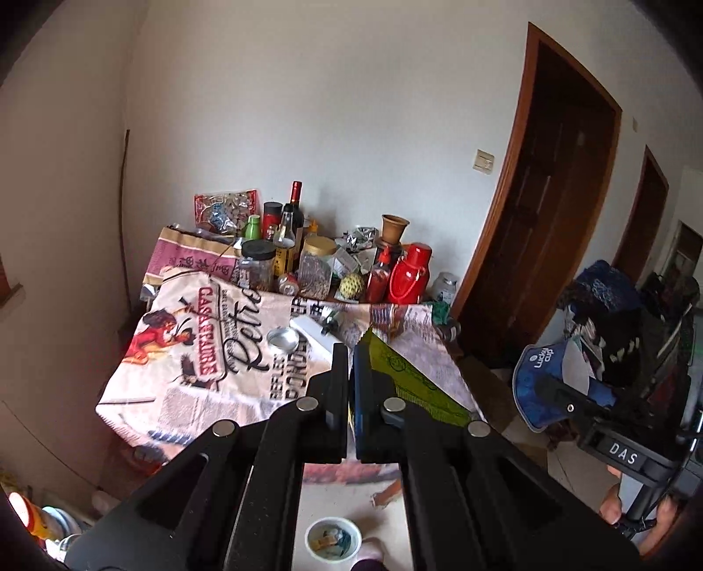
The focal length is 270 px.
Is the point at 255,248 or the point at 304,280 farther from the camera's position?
the point at 304,280

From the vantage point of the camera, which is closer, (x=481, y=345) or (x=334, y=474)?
(x=334, y=474)

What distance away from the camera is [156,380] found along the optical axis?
390mm

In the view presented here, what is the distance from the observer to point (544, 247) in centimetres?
143.9

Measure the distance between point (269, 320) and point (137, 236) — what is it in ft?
2.470

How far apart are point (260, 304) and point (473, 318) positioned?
1.893 metres

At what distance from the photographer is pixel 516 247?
1.660m

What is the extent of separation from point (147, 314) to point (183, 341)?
0.411ft

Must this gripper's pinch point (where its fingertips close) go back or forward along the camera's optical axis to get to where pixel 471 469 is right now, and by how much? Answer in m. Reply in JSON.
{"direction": "back", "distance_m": 0.076}

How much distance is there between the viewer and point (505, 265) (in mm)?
1755

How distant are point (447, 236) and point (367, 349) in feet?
3.414

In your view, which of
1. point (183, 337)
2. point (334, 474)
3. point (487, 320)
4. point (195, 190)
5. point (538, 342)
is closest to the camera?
point (334, 474)

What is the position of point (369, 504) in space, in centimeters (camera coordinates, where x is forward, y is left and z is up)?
(52.5, -4.5, -57.1)

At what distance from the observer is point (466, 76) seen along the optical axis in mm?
708

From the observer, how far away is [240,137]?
0.750 metres

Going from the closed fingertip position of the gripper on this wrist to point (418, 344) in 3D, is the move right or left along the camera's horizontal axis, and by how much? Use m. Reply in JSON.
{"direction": "right", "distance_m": 0.170}

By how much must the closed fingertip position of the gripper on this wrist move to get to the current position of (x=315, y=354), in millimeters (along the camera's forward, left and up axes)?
(431, 78, -117)

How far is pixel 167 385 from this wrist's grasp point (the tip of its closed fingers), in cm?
45.7

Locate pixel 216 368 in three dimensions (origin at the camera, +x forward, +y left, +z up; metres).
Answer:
(0.463, 0.264, -0.166)

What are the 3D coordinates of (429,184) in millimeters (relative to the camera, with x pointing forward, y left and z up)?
(932, -291, 366)

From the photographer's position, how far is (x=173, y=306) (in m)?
0.530

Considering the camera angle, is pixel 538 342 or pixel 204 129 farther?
pixel 538 342

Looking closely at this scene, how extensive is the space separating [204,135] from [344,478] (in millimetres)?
1046

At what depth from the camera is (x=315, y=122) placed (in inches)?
30.25

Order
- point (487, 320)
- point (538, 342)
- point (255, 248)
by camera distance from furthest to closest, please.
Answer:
point (487, 320), point (538, 342), point (255, 248)

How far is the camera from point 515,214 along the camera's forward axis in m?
1.640

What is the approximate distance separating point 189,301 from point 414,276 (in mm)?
572
